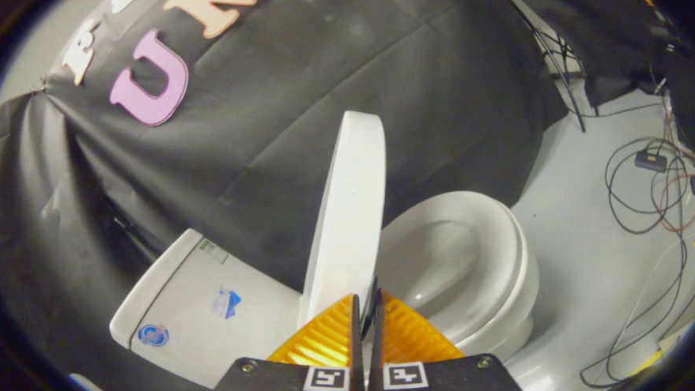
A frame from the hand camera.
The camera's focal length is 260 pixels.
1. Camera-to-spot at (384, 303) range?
Somewhere near 119 mm.
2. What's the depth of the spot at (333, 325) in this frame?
Close to 103 mm.
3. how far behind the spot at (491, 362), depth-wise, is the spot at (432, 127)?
Roughly 580 mm farther from the camera.
